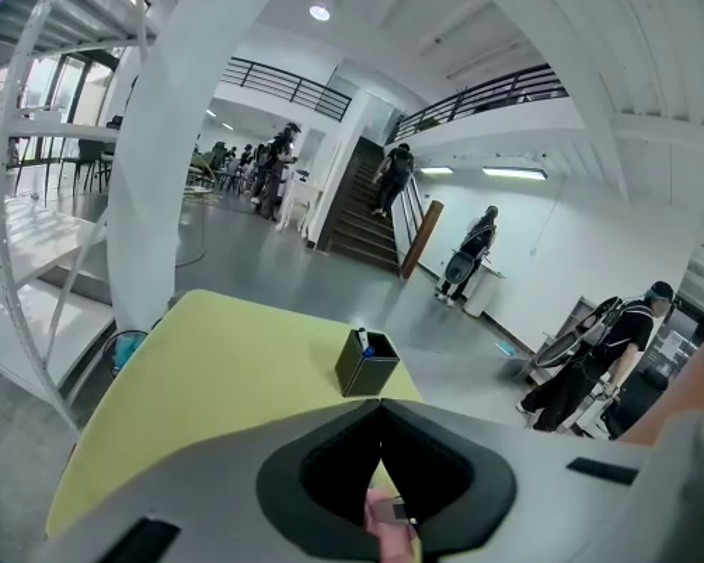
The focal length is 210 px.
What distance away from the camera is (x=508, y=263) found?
270.5cm

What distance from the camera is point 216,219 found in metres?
2.347

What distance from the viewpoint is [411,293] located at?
8.470 ft

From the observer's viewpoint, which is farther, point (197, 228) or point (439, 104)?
point (439, 104)

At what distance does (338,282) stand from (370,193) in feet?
8.611

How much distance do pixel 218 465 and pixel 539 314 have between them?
10.774 feet

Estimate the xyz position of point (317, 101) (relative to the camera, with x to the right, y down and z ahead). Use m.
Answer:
(-0.962, -4.502, 4.503)

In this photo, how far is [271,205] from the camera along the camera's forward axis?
310.5 centimetres

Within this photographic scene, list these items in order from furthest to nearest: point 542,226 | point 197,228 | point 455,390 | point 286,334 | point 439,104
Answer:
point 439,104
point 542,226
point 197,228
point 455,390
point 286,334

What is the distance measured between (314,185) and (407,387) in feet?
10.168

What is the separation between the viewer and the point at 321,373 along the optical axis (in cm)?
43.9

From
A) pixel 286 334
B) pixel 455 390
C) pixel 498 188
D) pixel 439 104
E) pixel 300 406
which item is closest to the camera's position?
pixel 300 406

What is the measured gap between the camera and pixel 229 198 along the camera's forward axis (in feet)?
11.658

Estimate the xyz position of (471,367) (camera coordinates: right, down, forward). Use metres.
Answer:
(1.093, 0.794, 1.672)

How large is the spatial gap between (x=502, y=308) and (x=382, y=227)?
7.709ft

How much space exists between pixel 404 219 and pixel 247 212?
259.0cm

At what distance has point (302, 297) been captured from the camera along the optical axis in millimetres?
1552

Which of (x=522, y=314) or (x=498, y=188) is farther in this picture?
(x=498, y=188)

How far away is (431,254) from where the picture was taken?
13.809ft

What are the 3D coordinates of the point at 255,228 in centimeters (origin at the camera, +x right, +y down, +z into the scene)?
(-119.6, -65.7, 254.9)

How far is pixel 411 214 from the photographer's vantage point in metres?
3.466

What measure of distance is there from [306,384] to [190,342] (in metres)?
0.251

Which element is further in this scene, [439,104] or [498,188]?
[439,104]
